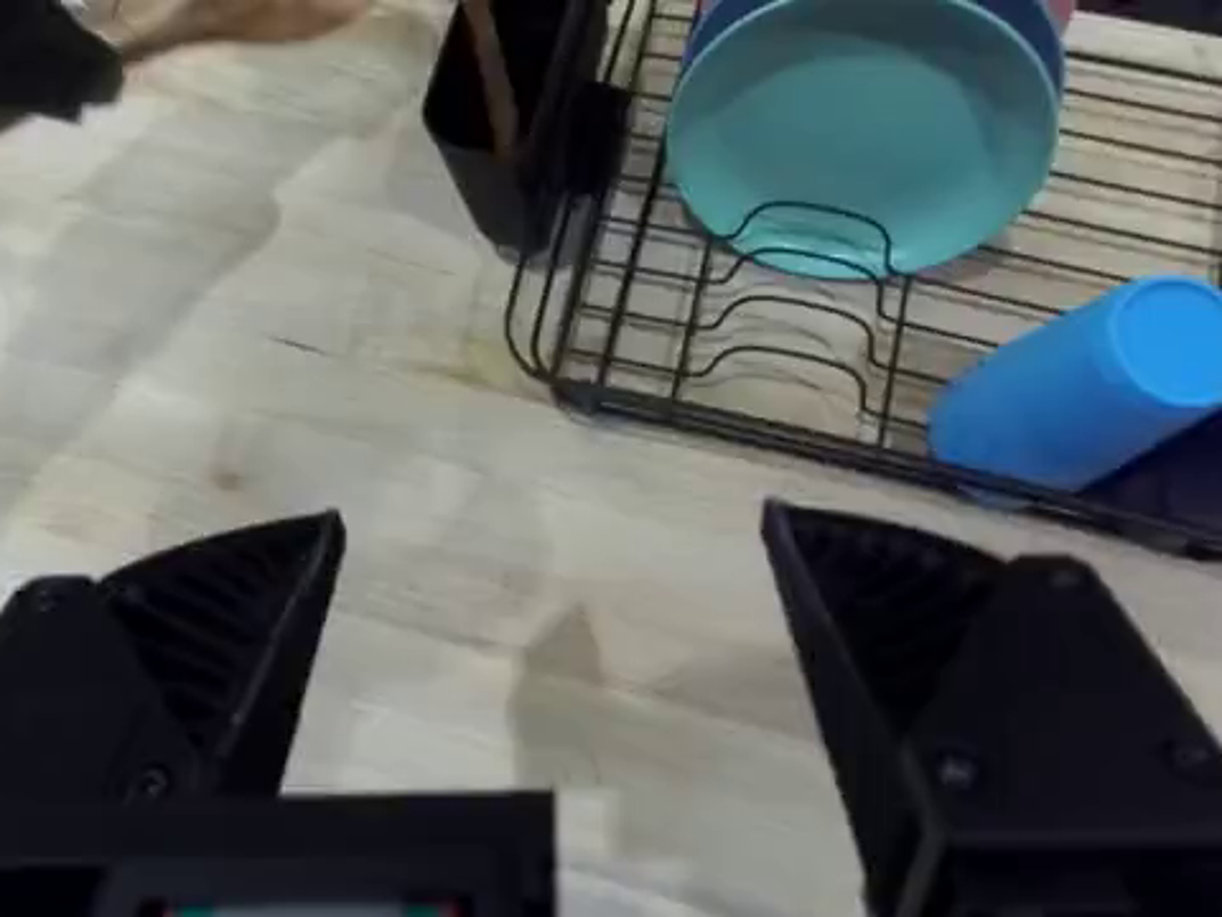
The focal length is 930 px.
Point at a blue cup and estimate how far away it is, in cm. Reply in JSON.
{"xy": [1126, 370], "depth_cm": 33.7}
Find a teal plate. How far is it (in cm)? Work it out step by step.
Position in the image: (861, 123)
Endpoints: (668, 138), (1055, 138)
Size in pixels = 1055 - 668 = 387 px
True size: about 17.6 cm
Depth = focal length * true size / size in pixels = 930 * 17.6 / 387 = 42.3 cm
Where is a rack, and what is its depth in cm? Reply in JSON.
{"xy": [678, 340], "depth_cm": 52.1}
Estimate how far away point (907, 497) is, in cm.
49.4
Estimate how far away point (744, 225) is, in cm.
51.0
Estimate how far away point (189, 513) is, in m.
0.510
